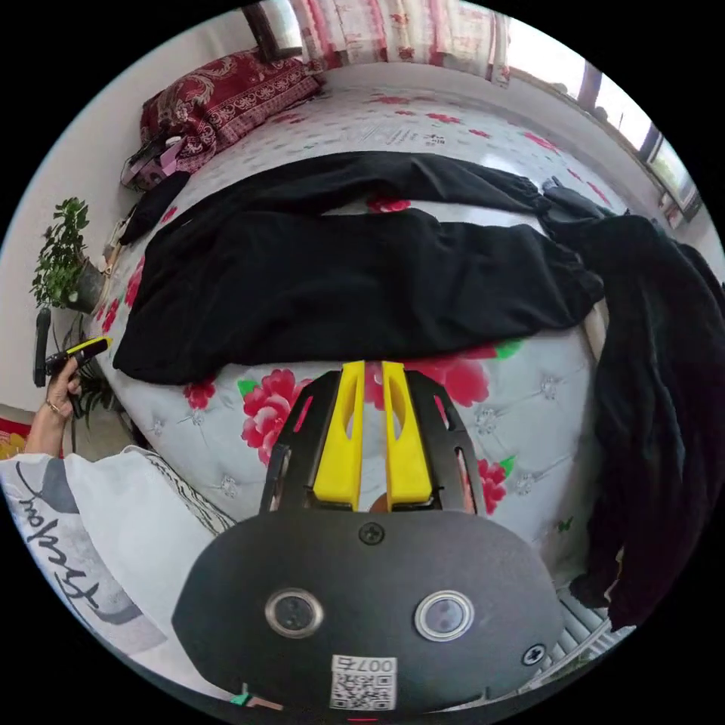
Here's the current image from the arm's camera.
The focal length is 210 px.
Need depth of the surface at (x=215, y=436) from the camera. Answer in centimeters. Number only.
23.5
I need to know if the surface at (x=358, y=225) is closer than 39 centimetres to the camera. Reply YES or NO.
YES
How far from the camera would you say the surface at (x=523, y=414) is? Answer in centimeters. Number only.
20.6
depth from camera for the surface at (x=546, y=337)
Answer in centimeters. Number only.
21.9
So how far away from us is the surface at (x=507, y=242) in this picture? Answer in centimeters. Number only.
24.2
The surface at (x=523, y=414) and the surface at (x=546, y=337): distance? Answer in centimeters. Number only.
11.1
